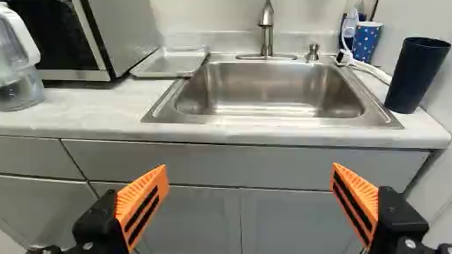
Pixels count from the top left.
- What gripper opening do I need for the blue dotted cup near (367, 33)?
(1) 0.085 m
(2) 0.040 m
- 1
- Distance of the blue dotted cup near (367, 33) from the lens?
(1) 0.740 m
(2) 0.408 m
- 1
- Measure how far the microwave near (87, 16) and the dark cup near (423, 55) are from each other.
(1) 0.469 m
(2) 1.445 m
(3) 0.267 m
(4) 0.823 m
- 4
